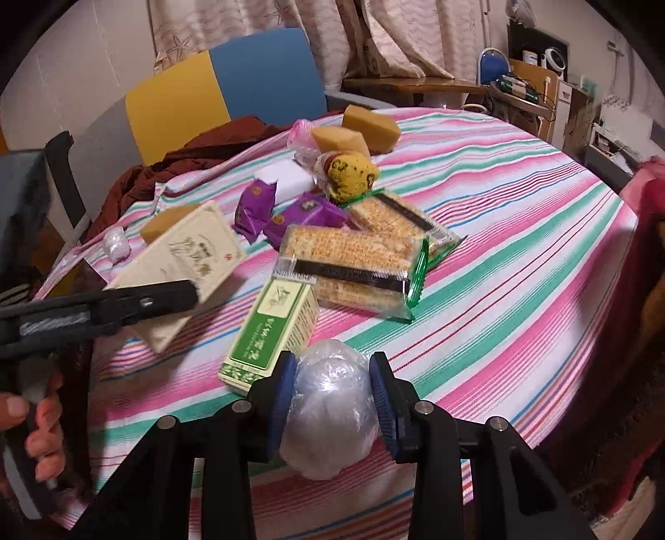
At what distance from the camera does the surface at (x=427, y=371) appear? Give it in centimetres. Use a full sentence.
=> The range from the camera to the surface at (x=427, y=371) is 13.6 cm.
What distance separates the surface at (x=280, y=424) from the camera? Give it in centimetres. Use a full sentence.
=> The surface at (x=280, y=424) lies at roughly 8.1 cm from the camera.
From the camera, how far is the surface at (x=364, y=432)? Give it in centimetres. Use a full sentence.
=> As far as I can tell, the surface at (x=364, y=432) is 9.7 cm from the camera.
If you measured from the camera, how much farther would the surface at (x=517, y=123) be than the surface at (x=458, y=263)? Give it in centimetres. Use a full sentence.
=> The additional distance from the camera to the surface at (x=517, y=123), beyond the surface at (x=458, y=263), is 92.9 cm.
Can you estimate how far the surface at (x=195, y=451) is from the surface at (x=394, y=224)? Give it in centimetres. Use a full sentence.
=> The distance of the surface at (x=394, y=224) from the surface at (x=195, y=451) is about 19.2 cm.
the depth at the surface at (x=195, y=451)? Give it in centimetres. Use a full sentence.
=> The camera sees the surface at (x=195, y=451) at a depth of 6.2 cm.
